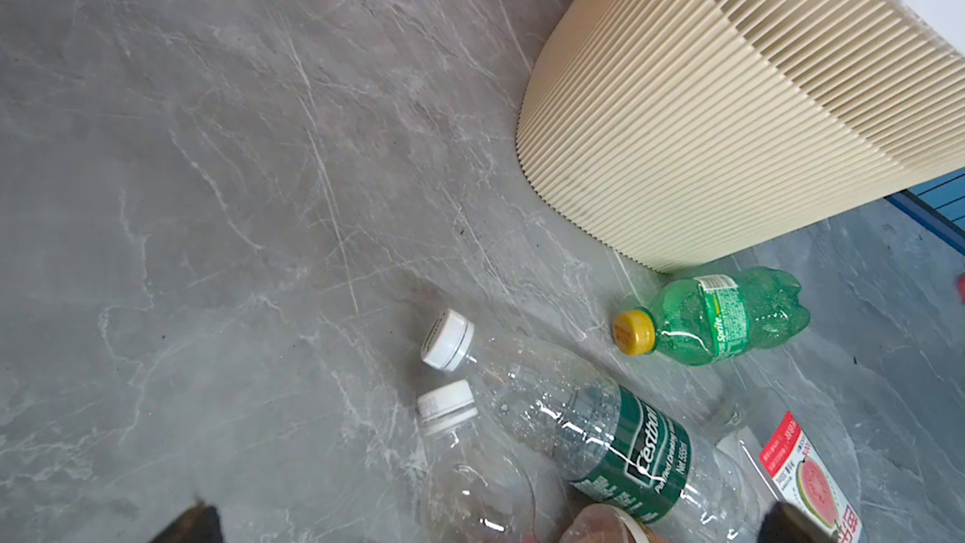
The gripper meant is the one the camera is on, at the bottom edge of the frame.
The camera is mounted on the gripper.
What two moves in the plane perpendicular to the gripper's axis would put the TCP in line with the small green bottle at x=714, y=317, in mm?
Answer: It's 166 millimeters right and 155 millimeters down.
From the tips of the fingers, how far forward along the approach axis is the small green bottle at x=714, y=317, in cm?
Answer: 27.1 centimeters ahead.
